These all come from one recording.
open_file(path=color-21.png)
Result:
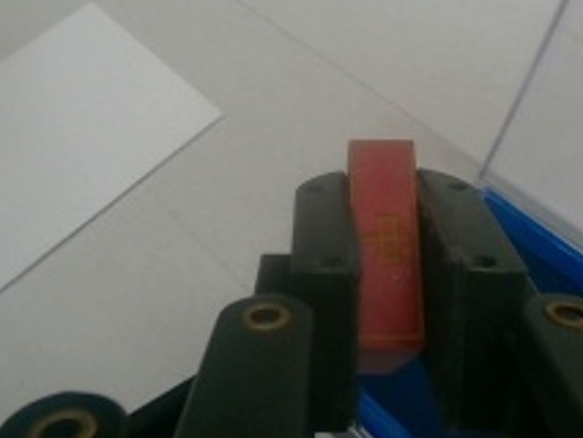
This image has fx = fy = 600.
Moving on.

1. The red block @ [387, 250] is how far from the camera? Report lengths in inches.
3.7 inches
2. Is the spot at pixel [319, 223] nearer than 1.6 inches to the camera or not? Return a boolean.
false
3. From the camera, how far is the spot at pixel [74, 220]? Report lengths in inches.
9.1 inches
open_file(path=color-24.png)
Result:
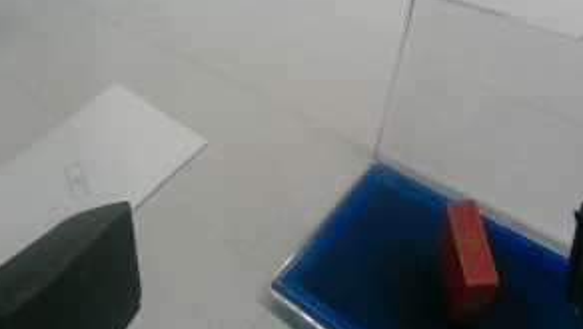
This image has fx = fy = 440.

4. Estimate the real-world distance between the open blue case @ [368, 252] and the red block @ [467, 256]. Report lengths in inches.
2.2 inches
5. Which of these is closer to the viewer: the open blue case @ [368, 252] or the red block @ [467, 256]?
the red block
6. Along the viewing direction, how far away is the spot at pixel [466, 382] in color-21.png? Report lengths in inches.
3.0 inches
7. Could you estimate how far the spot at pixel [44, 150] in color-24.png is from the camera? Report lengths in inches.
11.6 inches
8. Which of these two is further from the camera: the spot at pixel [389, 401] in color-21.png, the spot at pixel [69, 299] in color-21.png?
the spot at pixel [69, 299] in color-21.png
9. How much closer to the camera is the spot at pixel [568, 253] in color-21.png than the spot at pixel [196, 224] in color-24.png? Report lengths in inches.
2.4 inches
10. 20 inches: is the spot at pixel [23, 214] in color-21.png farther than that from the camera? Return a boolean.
false
